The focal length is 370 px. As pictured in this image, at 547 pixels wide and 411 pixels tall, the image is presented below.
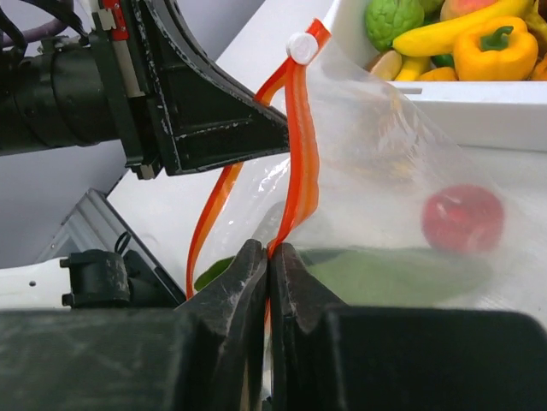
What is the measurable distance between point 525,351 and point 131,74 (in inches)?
8.41

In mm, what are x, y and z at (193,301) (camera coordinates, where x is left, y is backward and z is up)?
(18, -85, -22)

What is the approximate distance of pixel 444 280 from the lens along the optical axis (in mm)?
371

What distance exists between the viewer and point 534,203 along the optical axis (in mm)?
392

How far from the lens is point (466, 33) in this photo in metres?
0.388

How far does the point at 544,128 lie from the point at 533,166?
0.228 ft

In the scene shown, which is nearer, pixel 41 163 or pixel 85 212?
pixel 41 163

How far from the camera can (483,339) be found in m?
0.032

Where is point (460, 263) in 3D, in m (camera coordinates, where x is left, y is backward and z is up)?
(-0.195, -0.384, -0.060)

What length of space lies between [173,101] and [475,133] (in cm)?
33.2

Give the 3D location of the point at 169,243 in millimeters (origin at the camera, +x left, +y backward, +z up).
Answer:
(166, -590, -61)

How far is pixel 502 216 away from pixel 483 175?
5.2cm

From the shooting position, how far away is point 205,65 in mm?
213

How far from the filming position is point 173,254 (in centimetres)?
58.0

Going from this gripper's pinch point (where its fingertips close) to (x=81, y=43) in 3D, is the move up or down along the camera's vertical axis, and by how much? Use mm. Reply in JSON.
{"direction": "up", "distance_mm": 113}

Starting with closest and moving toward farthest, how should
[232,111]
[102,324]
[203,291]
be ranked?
1. [102,324]
2. [203,291]
3. [232,111]

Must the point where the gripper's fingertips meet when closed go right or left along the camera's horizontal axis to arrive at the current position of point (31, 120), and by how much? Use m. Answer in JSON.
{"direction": "left", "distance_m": 0.141}

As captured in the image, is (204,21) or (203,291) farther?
(204,21)

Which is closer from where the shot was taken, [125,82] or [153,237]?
[125,82]

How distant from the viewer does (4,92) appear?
209mm

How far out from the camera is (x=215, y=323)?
0.069 metres

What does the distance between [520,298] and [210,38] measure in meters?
0.649

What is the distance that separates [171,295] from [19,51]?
0.401m

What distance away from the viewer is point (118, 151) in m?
0.719

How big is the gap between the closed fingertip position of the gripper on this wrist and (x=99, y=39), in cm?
14.0

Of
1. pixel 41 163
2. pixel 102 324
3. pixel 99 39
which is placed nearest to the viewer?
pixel 102 324

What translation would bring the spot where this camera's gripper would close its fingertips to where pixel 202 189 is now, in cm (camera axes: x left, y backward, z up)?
(11.3, -45.1, 4.3)
